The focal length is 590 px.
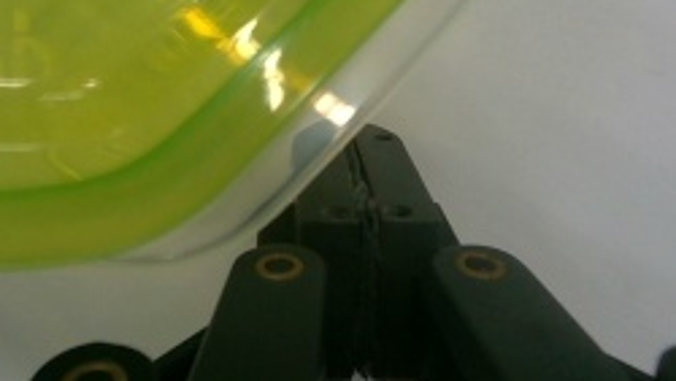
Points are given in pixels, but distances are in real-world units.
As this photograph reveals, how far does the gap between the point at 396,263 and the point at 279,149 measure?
0.107ft

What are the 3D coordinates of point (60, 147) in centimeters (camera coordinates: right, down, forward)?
(-5.1, -0.8, 10.4)

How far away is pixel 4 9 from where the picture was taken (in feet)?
0.40

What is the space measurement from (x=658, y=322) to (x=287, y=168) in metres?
0.07

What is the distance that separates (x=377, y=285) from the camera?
7.8 cm

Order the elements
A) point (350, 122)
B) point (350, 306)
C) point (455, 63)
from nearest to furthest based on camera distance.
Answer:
point (350, 306) < point (350, 122) < point (455, 63)

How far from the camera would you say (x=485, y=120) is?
121mm

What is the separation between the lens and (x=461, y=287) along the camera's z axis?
0.227 ft

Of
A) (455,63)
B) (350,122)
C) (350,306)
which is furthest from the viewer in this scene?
(455,63)

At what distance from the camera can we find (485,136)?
120 mm

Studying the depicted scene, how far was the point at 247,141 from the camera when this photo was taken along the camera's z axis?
0.331 ft

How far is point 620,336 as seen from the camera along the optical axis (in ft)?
0.36

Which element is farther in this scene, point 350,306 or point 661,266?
point 661,266

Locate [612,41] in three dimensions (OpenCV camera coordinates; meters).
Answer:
(0.057, -0.031, 0.125)

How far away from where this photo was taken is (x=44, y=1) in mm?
121

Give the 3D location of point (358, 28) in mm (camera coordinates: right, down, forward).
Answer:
(4, -31, 111)

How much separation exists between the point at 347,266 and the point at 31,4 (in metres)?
0.09

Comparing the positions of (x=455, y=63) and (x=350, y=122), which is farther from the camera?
(x=455, y=63)

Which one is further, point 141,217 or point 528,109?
point 528,109

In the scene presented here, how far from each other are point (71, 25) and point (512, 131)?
0.09 metres

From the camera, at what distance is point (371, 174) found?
8.8 cm

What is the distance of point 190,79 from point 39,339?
0.06m

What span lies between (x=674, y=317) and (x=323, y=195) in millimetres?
69
